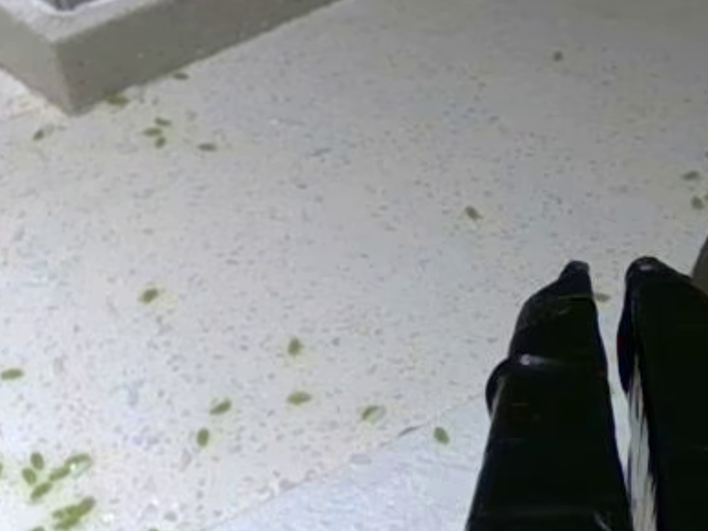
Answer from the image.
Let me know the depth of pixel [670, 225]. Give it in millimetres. 495
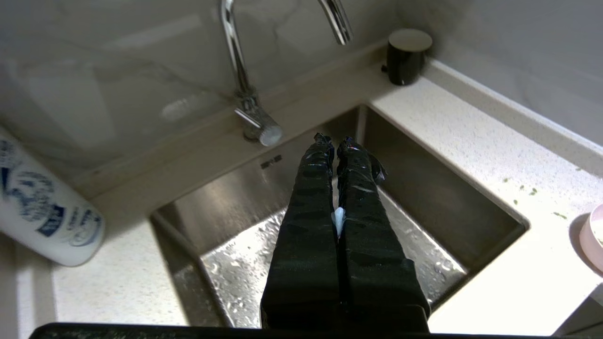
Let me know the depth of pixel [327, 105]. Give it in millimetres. 685
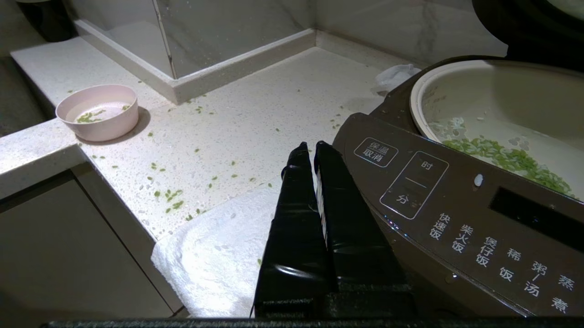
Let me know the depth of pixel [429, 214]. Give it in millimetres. 161
